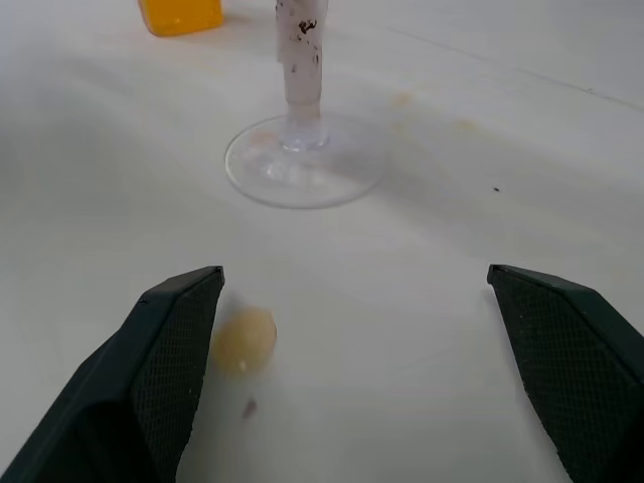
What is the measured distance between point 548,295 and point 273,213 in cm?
10.5

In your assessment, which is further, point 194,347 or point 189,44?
point 189,44

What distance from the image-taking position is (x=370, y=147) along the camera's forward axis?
0.626 ft

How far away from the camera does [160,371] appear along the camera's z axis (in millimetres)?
65

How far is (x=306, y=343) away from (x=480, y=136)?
14.5 centimetres

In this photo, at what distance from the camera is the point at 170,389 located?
68 mm

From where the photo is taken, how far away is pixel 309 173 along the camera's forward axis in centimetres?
17.7

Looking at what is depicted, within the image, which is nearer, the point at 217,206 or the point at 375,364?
the point at 375,364

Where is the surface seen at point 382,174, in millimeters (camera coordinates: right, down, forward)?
(28, -30, 176)

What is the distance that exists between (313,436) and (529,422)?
0.051 m

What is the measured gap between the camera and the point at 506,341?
0.353ft

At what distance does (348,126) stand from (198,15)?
187 mm

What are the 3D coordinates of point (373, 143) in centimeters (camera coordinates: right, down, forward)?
(2.6, -4.8, 19.3)

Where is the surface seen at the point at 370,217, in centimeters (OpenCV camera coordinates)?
(2.0, -1.0, 15.6)

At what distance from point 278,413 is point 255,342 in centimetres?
2.2

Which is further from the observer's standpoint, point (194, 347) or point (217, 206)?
point (217, 206)

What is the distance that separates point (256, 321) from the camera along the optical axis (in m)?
0.120

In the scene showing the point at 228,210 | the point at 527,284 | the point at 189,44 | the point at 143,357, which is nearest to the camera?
the point at 143,357

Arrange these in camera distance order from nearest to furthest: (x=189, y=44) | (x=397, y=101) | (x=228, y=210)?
(x=228, y=210)
(x=397, y=101)
(x=189, y=44)

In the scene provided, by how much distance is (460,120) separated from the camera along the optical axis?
210mm

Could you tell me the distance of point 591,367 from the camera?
0.217ft

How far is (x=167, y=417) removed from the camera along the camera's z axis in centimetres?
6.7
